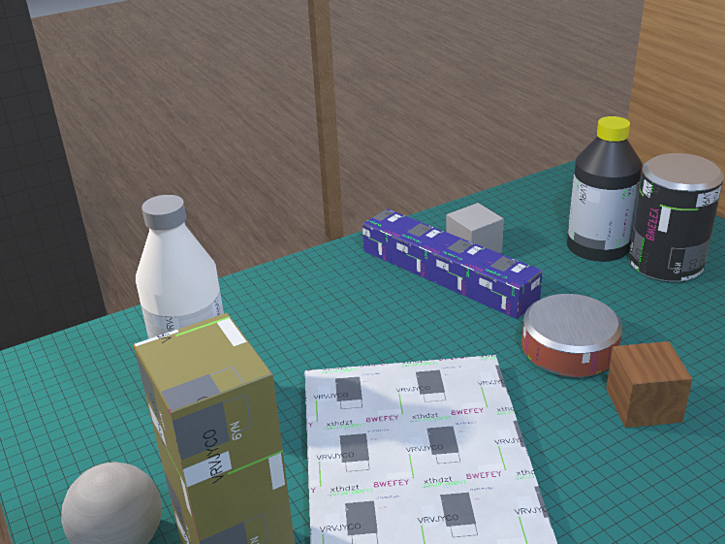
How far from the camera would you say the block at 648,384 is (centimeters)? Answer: 66.5cm.
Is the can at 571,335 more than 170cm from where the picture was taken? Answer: Nope.
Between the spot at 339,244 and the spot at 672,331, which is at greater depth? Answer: The spot at 339,244.
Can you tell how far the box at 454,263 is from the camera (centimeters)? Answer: 84.0cm.
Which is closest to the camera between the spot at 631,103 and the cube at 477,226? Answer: The cube at 477,226.
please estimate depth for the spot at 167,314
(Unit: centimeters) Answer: 64.4cm.
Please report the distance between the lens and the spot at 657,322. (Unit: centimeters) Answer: 80.3cm.
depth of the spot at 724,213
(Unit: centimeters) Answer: 102.9cm.
